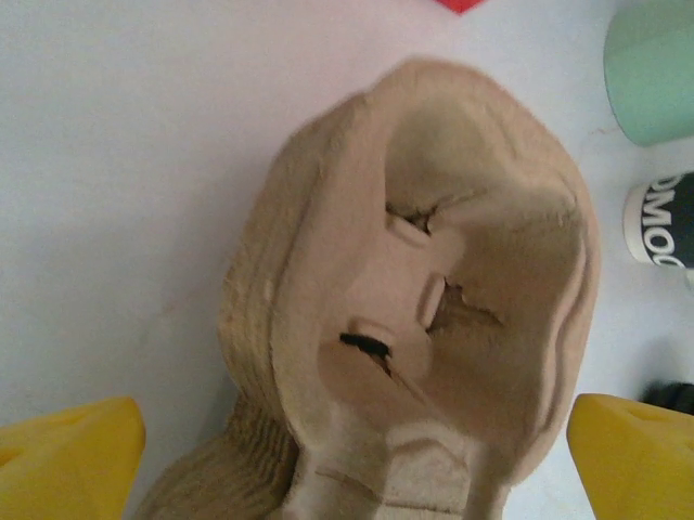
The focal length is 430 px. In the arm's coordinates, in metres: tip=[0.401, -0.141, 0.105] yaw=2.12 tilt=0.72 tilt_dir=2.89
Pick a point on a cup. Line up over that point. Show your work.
Cup: pixel (658, 210)
Going straight down, the gripper lands at: (350, 415)
Error right in the picture ≈ 0.284 m
Error up in the picture ≈ 0.070 m
Picture right, in the arm's axes = (cos(yaw), sin(yaw)) = (cos(2.12), sin(2.12)) = (-0.522, 0.853)
Picture up, in the arm's axes = (-sin(yaw), cos(yaw)) = (-0.853, -0.522)
Move = error right * picture right + error up * picture up = 0.284 * (-0.522, 0.853) + 0.070 * (-0.853, -0.522) = (-0.208, 0.206) m
Goal = tip + move = (0.401, -0.141) + (-0.208, 0.206) = (0.193, 0.065) m
Distance to move = sqrt((-0.208)^2 + 0.206^2) = 0.293 m
Lined up to begin with (within 0.02 m)? 0.293 >= 0.02, so no
